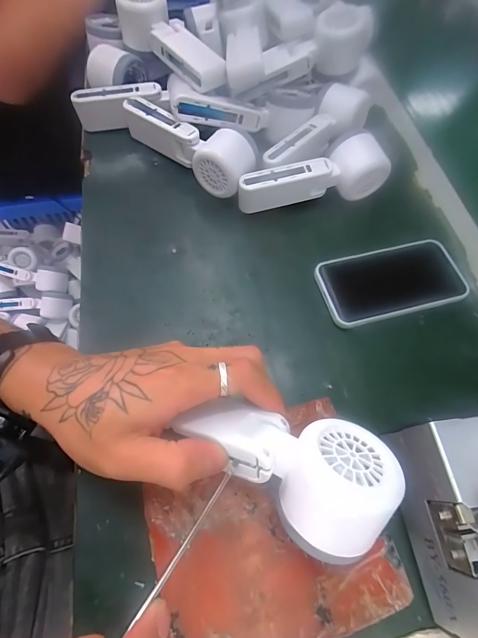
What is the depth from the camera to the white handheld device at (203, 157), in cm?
37.8
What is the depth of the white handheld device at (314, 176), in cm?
36.9
